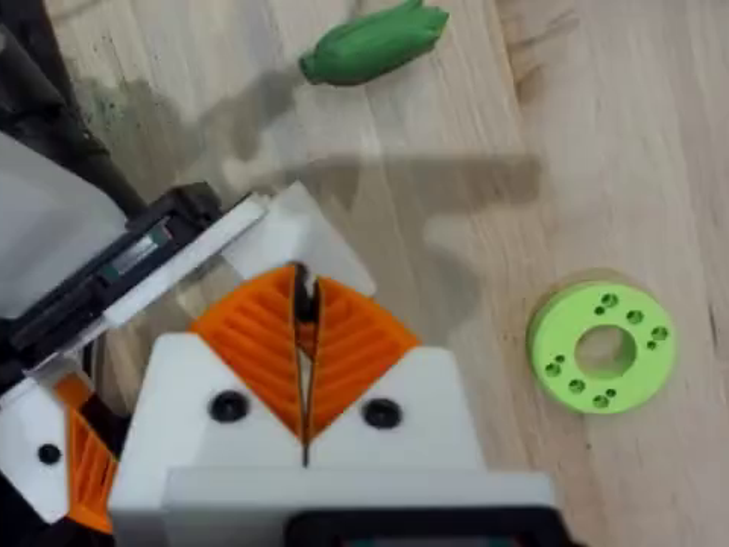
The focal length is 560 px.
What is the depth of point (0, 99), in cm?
20.6
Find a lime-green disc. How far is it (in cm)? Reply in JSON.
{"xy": [591, 304], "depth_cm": 35.6}
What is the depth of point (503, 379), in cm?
39.0
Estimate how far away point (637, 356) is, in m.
0.357
